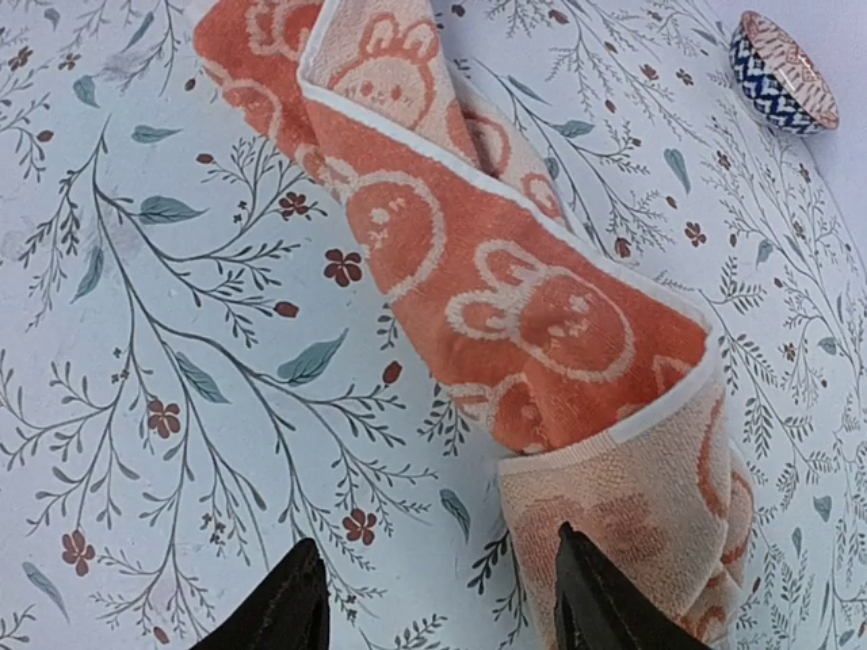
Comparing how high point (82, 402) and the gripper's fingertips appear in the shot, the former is higher.
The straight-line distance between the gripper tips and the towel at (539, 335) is 8.7 centimeters.
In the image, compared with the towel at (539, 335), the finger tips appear lower.
